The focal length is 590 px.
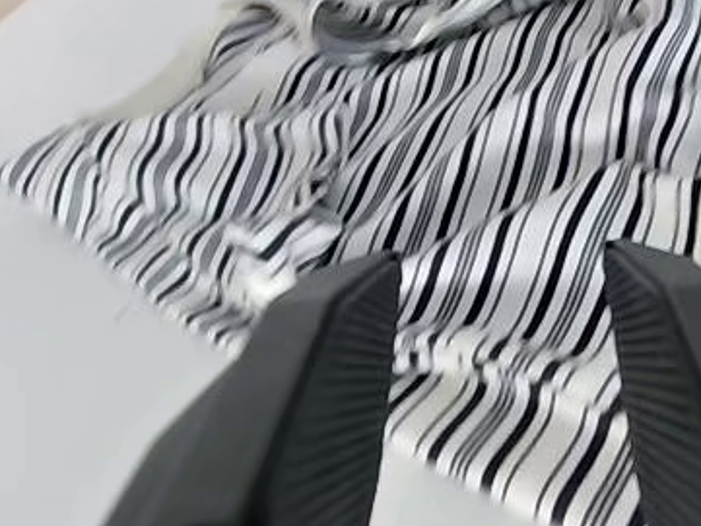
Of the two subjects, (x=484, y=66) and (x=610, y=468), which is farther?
(x=484, y=66)

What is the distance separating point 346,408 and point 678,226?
14.3 centimetres

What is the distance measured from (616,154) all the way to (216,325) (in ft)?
0.518

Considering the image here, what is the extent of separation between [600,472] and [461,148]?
128 millimetres

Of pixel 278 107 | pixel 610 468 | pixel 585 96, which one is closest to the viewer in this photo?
pixel 610 468

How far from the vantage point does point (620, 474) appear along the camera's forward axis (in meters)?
0.141

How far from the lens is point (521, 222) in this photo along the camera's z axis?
7.35 inches

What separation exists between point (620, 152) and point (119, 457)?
200mm

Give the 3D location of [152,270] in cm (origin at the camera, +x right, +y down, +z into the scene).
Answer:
(-7.7, 0.3, 25.6)

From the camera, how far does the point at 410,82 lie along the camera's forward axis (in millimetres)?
267

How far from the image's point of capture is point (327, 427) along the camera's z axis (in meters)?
0.069

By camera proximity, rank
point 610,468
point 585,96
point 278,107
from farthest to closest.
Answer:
1. point 278,107
2. point 585,96
3. point 610,468

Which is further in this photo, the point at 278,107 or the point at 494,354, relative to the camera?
the point at 278,107

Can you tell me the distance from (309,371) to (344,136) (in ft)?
0.675

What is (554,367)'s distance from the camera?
15.9cm

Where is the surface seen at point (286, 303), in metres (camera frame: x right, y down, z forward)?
(-0.008, 0.005, 0.077)

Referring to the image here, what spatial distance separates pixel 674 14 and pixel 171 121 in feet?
0.748

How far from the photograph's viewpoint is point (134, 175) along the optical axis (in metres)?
0.281

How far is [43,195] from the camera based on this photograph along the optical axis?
1.004 ft

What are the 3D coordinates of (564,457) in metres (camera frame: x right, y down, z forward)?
(0.056, 0.051, 0.149)

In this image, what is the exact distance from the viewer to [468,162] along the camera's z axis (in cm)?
21.9

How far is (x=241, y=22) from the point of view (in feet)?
1.166
